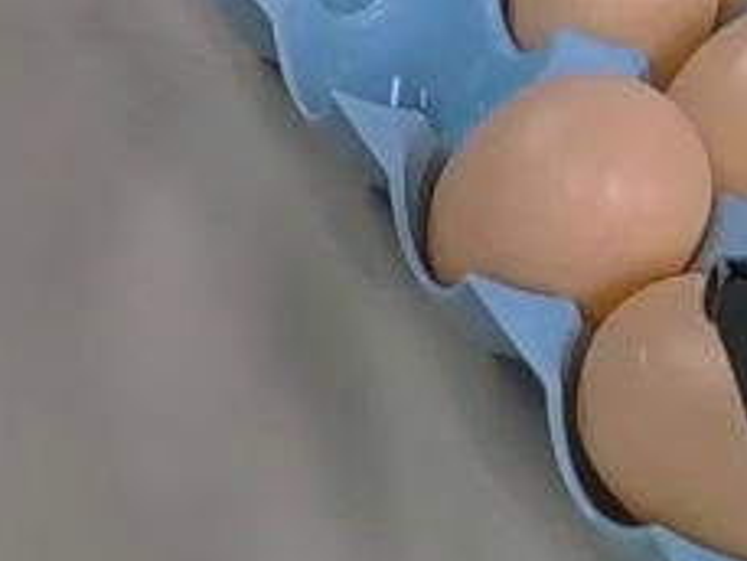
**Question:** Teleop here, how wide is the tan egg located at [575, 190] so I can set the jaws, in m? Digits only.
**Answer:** 0.042

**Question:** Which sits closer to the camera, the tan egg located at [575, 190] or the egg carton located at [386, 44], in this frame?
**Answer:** tan egg

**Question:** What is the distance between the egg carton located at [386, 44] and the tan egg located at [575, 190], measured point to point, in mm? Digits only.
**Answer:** 72

